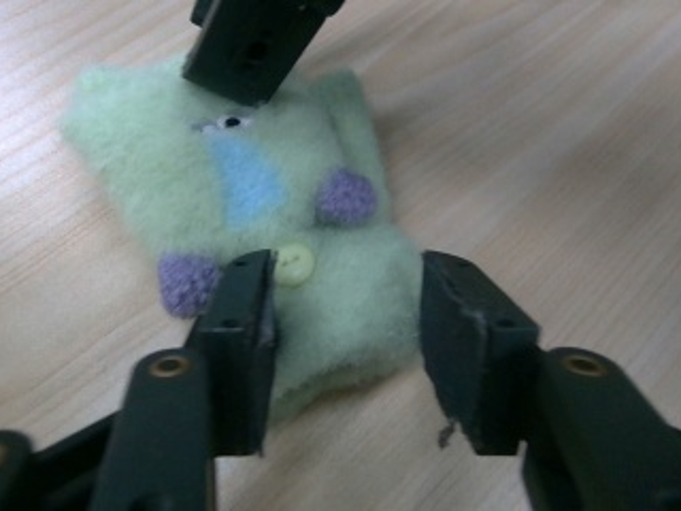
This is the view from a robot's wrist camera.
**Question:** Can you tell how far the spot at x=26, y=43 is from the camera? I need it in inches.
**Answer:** It's roughly 6.3 in from the lens.

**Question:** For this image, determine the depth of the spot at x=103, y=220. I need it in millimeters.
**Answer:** The spot at x=103, y=220 sits about 131 mm away.

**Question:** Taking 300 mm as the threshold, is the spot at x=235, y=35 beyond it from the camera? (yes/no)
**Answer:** No

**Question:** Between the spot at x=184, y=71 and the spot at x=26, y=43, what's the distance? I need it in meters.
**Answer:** 0.085 m

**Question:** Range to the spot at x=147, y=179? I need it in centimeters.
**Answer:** Roughly 11.5 cm from the viewpoint.

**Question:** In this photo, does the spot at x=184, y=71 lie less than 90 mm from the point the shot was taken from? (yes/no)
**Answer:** No

